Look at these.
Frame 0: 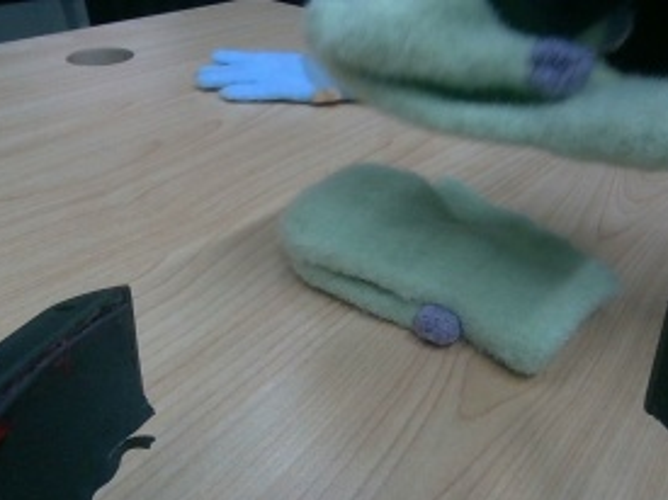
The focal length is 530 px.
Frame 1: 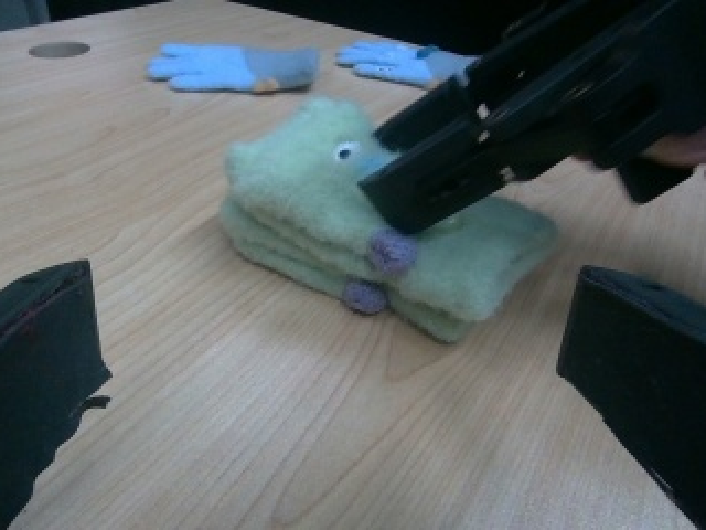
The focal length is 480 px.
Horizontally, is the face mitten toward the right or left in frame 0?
right
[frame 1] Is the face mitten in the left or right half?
left
